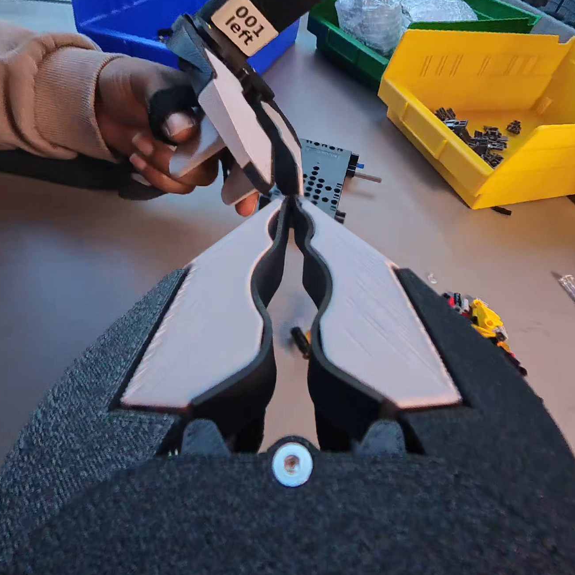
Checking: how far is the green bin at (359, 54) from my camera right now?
0.453 meters.
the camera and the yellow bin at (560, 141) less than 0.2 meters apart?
Nope.
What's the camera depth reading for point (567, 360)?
0.262 meters.
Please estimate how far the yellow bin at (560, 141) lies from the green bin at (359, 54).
0.298 meters.
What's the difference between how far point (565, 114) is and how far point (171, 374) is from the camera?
0.394 meters.
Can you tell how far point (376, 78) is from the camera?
0.448 meters.
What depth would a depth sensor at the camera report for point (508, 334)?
0.268 meters.
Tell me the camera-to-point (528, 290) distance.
0.296 meters.
